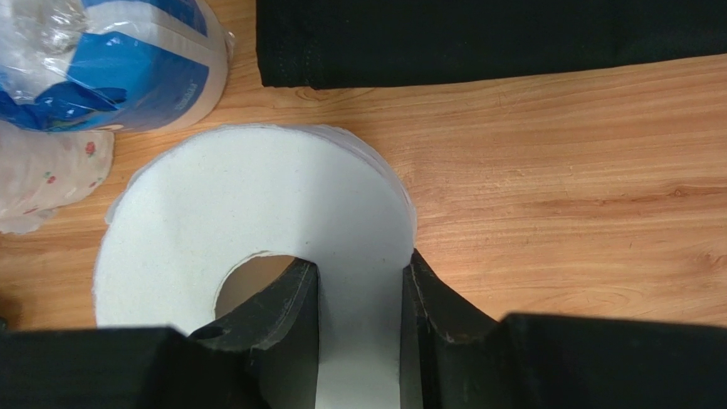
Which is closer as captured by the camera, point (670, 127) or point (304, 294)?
point (304, 294)

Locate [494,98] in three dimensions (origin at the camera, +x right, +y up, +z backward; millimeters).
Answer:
(94, 77, -294)

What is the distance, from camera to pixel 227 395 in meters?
0.051

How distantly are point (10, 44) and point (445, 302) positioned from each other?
214 millimetres

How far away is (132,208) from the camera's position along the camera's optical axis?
115 millimetres

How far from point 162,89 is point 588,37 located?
267 millimetres

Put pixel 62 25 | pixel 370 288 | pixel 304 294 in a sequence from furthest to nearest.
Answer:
pixel 62 25
pixel 370 288
pixel 304 294

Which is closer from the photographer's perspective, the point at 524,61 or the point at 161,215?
the point at 161,215

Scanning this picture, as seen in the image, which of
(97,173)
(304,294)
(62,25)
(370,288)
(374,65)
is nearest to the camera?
(304,294)

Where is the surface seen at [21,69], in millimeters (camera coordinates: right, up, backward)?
(-153, 60, -177)

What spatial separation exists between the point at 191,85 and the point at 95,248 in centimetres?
17.4

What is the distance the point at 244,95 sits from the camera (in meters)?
0.296

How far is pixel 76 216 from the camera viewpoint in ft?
1.031

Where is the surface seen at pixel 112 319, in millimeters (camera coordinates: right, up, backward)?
(-79, -36, -124)

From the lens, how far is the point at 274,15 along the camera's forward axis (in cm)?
26.6

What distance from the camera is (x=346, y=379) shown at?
0.129 metres

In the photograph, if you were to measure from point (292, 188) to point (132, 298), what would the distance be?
0.062 meters

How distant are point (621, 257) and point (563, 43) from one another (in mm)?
167

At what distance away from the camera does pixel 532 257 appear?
314mm

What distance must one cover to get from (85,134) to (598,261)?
0.384 meters

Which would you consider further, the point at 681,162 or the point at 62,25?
the point at 681,162

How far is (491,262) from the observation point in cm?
31.5

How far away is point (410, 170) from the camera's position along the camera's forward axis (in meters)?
0.304
